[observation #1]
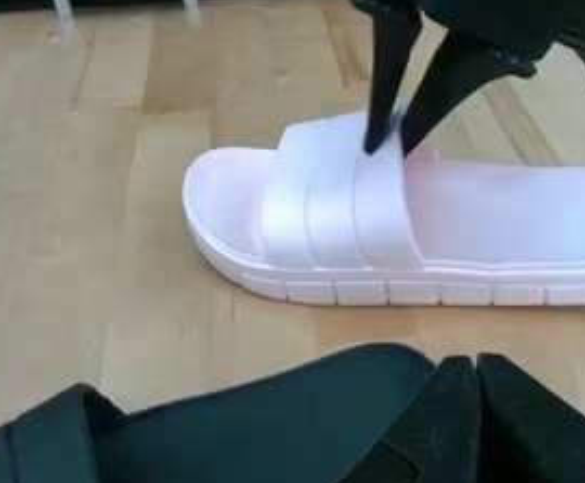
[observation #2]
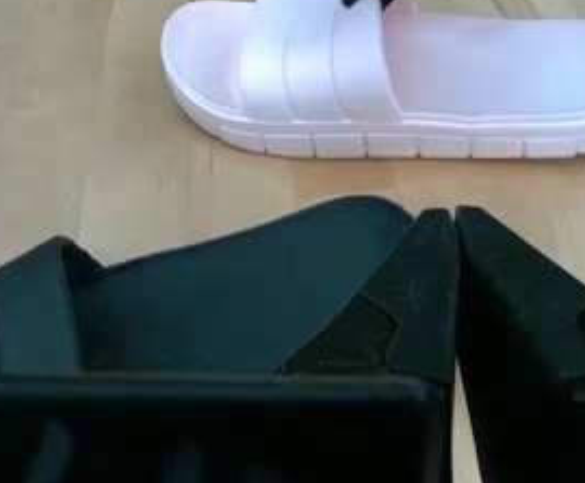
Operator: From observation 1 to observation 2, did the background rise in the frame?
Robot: yes
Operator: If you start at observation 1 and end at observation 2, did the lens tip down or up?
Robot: down
